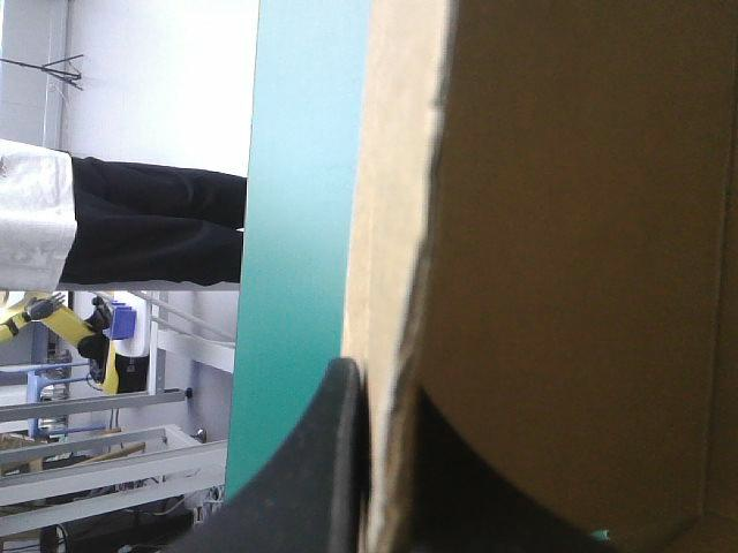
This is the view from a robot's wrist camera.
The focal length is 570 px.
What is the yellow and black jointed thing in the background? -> A robot arm
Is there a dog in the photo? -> No, there is no dog in view.
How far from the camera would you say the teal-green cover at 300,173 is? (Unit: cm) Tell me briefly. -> Estimated at 49.9 cm.
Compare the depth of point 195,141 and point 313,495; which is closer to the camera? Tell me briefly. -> The nearer one is point 313,495.
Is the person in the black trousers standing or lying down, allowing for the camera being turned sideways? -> The person is standing.
